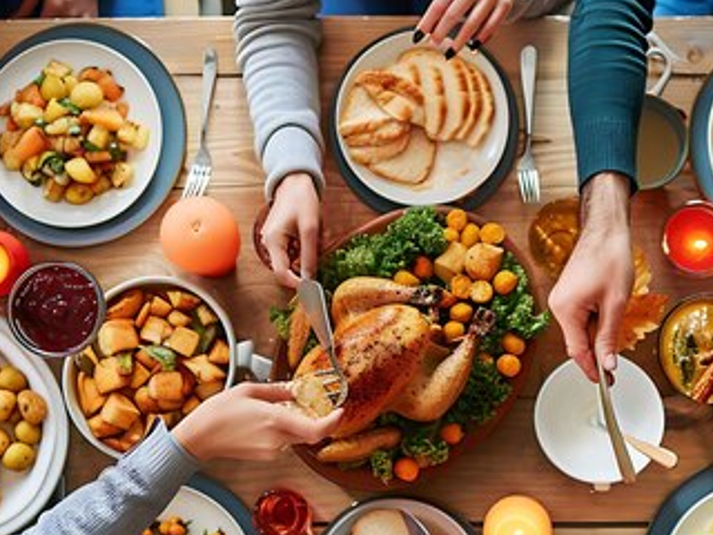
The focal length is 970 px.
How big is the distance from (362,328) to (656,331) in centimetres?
51

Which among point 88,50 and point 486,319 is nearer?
point 486,319

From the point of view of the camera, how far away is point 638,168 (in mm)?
1636

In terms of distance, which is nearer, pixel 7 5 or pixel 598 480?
pixel 598 480

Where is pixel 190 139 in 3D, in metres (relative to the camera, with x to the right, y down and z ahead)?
(-0.30, -0.23, 1.81)

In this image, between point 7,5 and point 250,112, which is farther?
point 7,5

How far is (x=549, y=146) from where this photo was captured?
1707mm

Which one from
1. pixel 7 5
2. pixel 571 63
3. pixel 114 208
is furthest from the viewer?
pixel 7 5

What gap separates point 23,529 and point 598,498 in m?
1.00

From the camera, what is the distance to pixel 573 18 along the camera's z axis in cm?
151

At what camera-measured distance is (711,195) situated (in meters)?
1.63

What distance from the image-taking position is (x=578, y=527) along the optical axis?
1602 mm

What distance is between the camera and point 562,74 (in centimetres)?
173

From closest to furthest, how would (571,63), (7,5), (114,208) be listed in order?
(571,63)
(114,208)
(7,5)

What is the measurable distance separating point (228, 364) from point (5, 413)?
40 cm

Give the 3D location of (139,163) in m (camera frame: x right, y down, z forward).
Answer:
(-0.38, -0.18, 1.79)

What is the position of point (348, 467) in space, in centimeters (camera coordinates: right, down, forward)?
(-1, 33, 161)

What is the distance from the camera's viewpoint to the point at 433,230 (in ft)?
5.21

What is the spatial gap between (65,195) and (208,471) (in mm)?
552

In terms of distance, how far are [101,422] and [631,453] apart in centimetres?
89

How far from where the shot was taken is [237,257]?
175cm

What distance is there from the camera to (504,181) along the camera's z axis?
1.71 metres

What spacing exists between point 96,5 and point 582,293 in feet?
4.15
